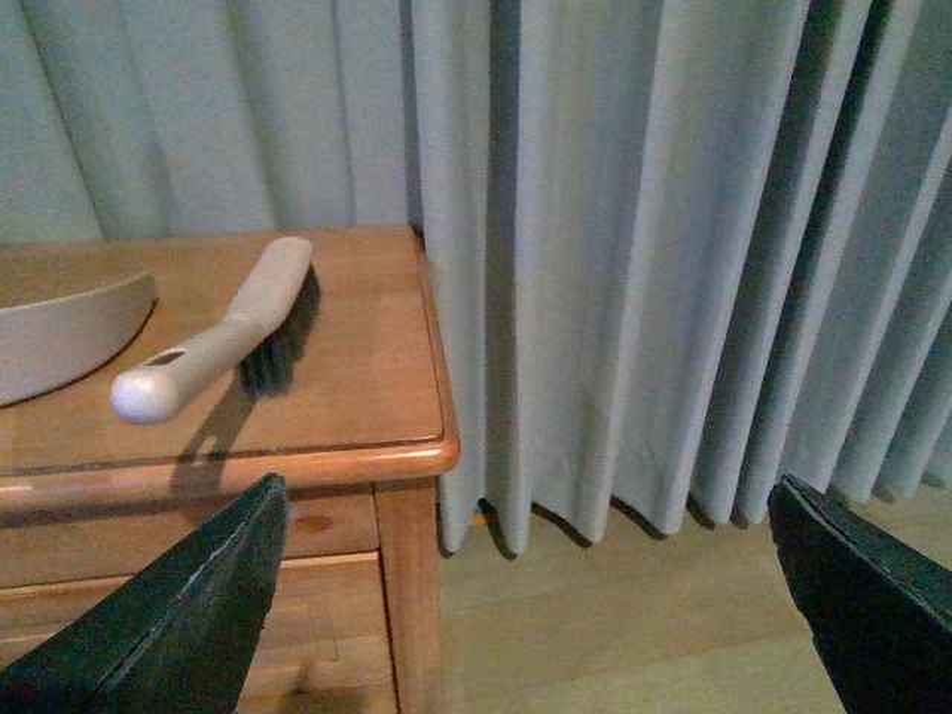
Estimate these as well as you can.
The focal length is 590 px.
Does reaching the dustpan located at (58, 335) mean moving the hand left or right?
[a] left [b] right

[a]

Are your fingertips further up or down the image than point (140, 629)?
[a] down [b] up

[b]

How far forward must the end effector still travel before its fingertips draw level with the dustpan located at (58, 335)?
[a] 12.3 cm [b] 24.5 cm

[b]

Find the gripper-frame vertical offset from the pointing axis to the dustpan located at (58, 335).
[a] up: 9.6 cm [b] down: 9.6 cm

[b]

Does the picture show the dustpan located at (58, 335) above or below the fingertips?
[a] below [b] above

[b]

